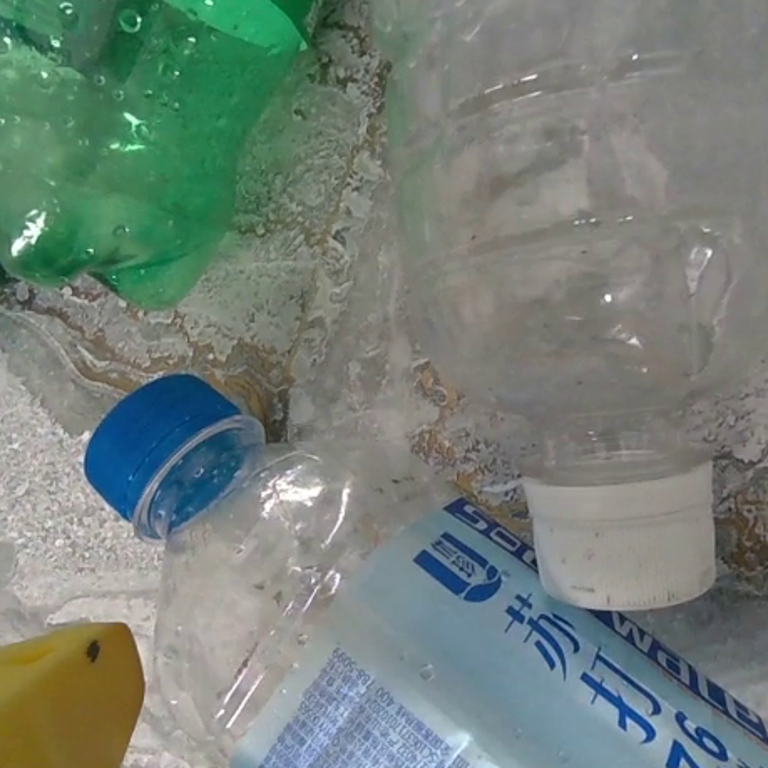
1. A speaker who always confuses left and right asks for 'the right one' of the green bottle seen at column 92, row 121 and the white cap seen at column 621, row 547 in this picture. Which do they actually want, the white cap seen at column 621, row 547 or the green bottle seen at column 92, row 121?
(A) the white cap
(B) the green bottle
(B)
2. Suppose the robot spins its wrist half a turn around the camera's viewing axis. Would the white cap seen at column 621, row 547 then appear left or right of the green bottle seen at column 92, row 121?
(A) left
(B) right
(A)
